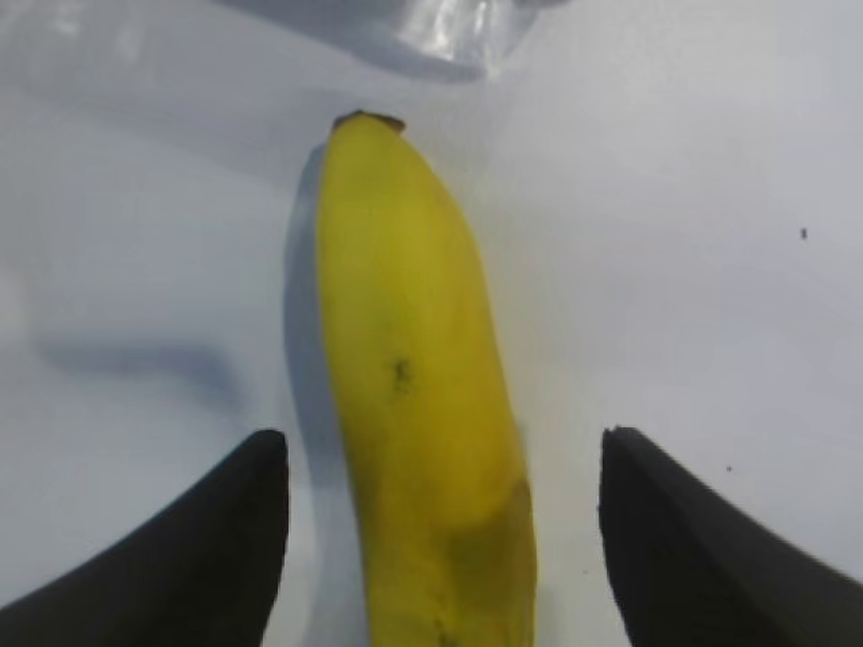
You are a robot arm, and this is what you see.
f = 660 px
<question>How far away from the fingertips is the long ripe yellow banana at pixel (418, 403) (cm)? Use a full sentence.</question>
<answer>Distance from the claw tips to the long ripe yellow banana at pixel (418, 403) is estimated at 1.7 cm.</answer>
